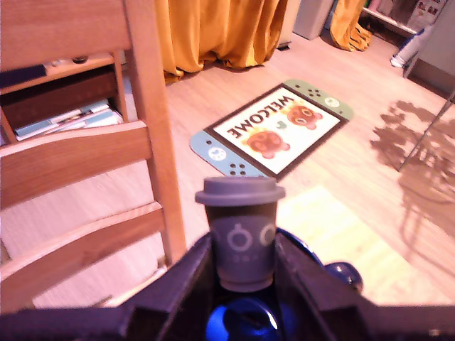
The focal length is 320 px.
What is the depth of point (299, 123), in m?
1.52
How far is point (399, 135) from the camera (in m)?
1.56
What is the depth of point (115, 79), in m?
1.14
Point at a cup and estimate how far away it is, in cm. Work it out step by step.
Location: (240, 202)
Endpoints: (240, 177), (240, 291)
Size in pixels = 291 − 177 = 114 px
True size ≈ 4.2 cm
Distance = focal length × true size ÷ size in pixels = 320 × 4.2 ÷ 114 = 11.8 cm
